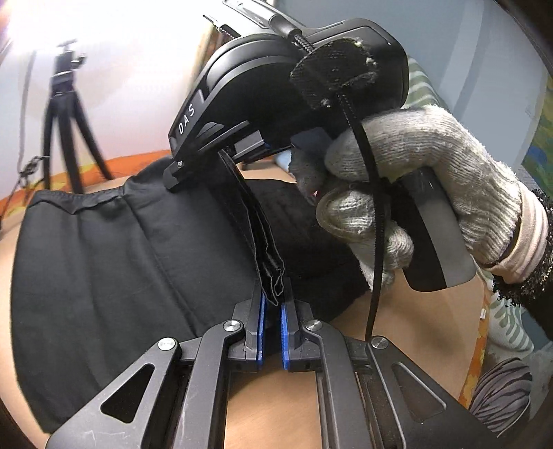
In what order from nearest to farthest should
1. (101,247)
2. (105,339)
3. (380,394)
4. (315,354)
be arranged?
(380,394)
(315,354)
(105,339)
(101,247)

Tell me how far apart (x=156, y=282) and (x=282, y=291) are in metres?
0.10

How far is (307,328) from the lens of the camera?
0.265 feet

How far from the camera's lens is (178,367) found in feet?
0.20

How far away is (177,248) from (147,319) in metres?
0.07

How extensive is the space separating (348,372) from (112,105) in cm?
40.2

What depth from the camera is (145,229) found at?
0.18 m

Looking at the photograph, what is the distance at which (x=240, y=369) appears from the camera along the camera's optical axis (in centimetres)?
7.1

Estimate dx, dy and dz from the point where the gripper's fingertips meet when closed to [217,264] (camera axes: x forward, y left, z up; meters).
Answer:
(0.042, 0.047, 0.007)

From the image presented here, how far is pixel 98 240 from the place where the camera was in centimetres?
15.2

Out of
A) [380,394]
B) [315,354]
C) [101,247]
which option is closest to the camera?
[380,394]

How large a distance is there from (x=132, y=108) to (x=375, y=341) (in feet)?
1.31

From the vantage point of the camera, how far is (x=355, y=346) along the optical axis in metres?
0.07

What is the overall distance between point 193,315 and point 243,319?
0.07m

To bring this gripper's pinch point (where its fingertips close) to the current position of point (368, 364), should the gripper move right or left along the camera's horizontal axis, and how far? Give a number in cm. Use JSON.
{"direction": "right", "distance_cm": 3.7}

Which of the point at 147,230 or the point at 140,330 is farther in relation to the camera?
the point at 147,230

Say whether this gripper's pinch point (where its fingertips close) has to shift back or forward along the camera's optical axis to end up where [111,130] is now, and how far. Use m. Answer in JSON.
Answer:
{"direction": "forward", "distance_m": 0.115}

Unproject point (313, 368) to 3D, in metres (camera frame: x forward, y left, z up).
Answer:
(0.070, -0.015, -0.054)

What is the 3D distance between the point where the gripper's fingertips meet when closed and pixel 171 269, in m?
0.09

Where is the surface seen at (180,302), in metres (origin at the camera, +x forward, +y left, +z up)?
(0.143, 0.070, -0.054)

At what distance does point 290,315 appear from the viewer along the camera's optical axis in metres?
0.09

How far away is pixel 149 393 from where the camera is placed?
0.04 metres

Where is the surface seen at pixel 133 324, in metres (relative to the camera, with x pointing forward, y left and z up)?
(0.121, 0.104, -0.069)

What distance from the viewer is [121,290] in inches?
5.25

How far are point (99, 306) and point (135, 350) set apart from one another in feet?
0.15
